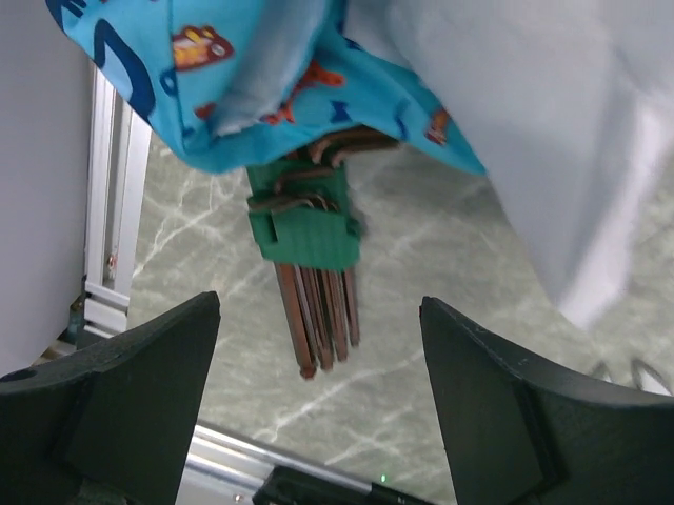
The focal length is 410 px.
How far left or right should I steer the arm to line up with the cloth near column 263, row 84? Answer: 14 millimeters to the left
Approach-axis distance from fingertips to the green holder near column 305, row 226, please. Answer: around 46 millimeters
How far ahead of the fingertips, in the direction they point, is the metal rail near column 110, row 188? Answer: around 96 millimeters
Which way must you shift to be aligned with the metal rail near column 110, row 188: left or right? Answer: left
From the tips of the fingers, how far forward along the approach axis is the cloth near column 263, row 84? Answer: around 24 millimeters
